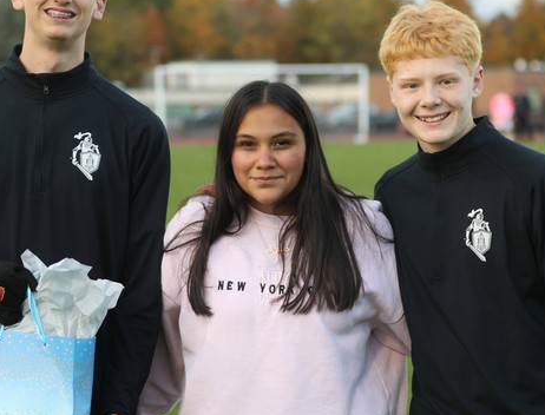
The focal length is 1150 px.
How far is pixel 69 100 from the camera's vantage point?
2923 millimetres

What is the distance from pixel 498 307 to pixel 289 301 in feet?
1.62

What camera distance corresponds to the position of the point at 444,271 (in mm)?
2789

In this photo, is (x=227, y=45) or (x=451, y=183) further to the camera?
(x=227, y=45)

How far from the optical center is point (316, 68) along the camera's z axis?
142ft

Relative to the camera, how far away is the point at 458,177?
112 inches

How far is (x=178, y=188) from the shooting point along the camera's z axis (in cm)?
1780

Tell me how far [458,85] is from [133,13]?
7428cm

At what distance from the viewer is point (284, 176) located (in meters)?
2.84

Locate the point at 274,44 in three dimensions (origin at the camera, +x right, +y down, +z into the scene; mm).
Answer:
(114, -10706, 75277)

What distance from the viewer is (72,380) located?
8.35ft

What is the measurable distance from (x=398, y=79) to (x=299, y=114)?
26 centimetres

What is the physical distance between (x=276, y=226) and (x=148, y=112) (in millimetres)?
471

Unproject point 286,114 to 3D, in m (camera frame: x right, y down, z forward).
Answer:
(0.03, -0.23, 2.86)

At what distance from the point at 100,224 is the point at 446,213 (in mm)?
862

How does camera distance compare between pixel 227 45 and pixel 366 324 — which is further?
pixel 227 45

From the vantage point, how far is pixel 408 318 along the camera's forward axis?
2.82 m

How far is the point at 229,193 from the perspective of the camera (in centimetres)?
289

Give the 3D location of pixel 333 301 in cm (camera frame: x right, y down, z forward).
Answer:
(14, 22, 274)

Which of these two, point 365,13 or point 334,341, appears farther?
point 365,13

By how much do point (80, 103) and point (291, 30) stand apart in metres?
74.5
